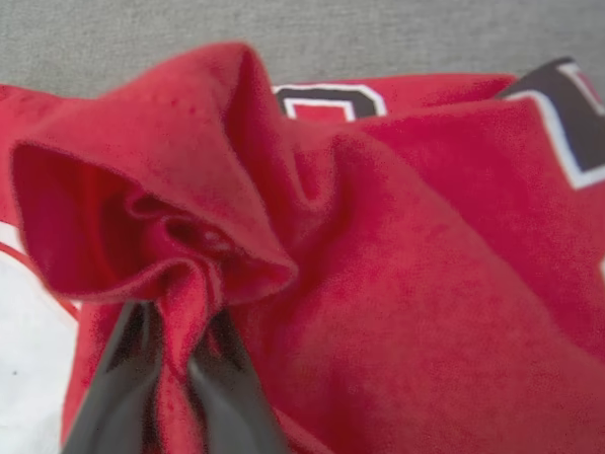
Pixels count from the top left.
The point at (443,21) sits 17.7 centimeters from the camera.
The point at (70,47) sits 23.1 centimeters from the camera.
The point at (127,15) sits 22.4 centimeters from the camera.
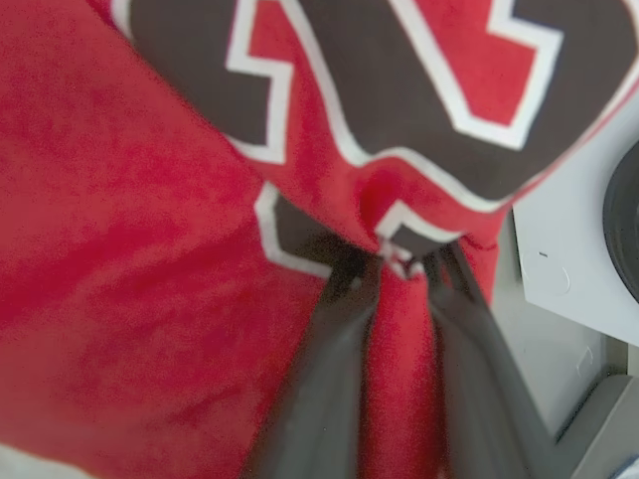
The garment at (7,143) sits 9.3 centimeters from the camera.
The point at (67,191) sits 9.5 centimeters from the camera.
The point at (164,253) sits 9.9 centimeters from the camera.
